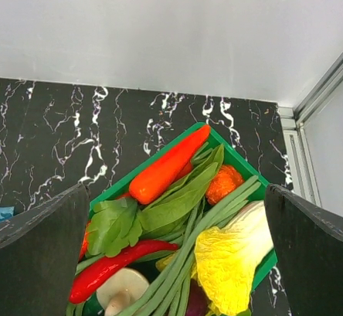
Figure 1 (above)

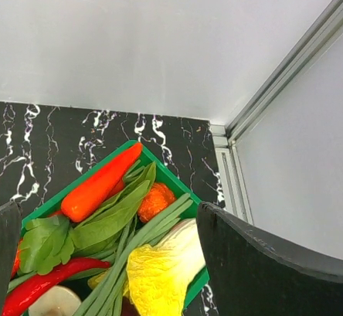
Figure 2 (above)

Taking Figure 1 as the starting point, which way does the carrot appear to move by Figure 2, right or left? Left
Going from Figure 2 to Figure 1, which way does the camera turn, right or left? Left
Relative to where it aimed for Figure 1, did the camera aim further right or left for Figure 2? Right
